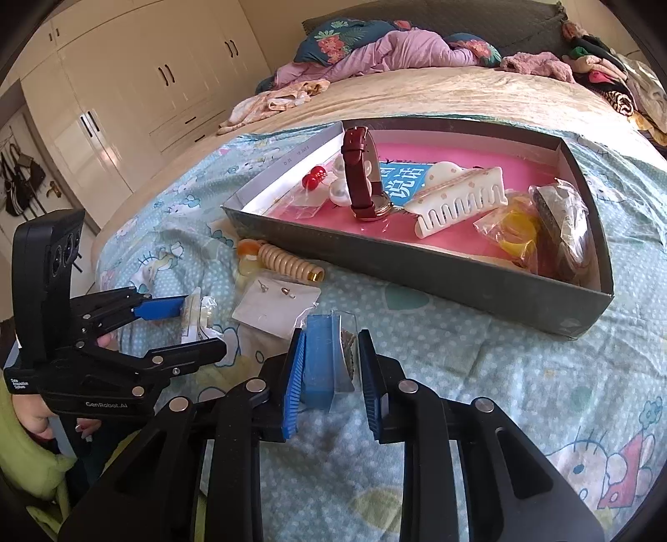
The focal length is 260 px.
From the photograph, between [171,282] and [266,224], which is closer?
[266,224]

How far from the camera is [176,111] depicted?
155.4 cm

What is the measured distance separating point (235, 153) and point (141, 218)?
0.261 meters

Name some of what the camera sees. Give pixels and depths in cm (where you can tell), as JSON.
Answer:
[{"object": "blue card", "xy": [321, 363], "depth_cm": 11.0}, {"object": "clear sleeve", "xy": [275, 304]}, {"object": "beaded bracelet", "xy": [288, 259]}, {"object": "watch", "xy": [359, 175], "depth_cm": 16.6}, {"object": "pink floor", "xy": [396, 233], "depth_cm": 18.3}]

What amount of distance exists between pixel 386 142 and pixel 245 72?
2702 millimetres

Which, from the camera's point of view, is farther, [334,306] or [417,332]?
[334,306]

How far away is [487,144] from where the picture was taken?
22.7 centimetres

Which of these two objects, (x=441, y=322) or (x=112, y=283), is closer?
(x=441, y=322)

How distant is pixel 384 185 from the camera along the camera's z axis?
22.8cm

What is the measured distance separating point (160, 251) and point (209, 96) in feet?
7.693

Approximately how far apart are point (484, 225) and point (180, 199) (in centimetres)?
50.2

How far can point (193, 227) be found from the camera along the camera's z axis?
29.6 cm

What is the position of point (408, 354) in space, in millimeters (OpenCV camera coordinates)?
(42, 44, 130)

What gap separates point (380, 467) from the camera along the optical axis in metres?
0.093

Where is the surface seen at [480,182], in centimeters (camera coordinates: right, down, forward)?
(9.6, -5.9, 13.7)

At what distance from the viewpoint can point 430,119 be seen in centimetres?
25.4

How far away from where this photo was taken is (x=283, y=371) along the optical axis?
3.34 inches

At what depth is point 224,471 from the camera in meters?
0.041
